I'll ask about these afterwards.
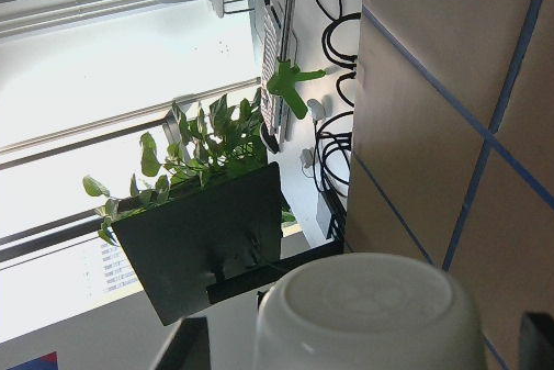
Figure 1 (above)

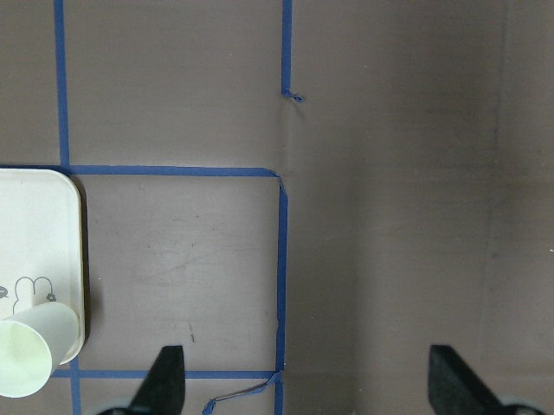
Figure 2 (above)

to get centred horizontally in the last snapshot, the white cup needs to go right.
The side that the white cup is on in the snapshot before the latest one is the right.
